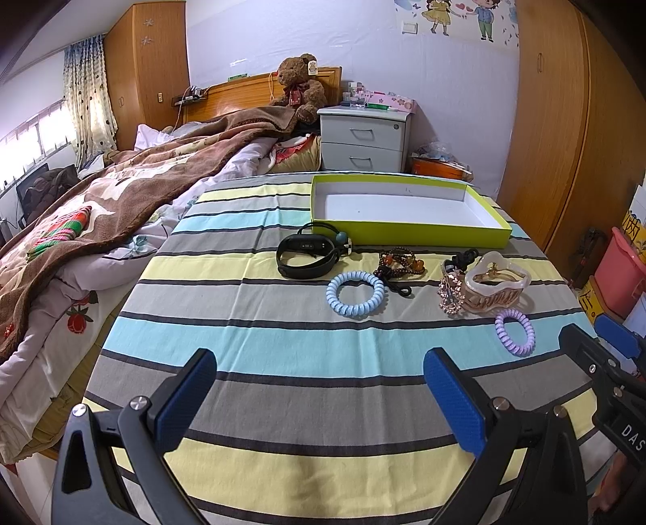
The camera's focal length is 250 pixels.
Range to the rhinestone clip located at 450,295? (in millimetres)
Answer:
214 mm.
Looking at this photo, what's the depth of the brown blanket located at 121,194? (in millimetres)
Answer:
612 mm.
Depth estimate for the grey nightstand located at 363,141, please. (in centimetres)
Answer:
97.5 cm.
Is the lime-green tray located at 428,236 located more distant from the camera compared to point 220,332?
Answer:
Yes.
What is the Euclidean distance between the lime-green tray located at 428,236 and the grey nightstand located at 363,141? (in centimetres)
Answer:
90.0 cm.
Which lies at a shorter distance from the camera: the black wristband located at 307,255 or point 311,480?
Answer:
Point 311,480.
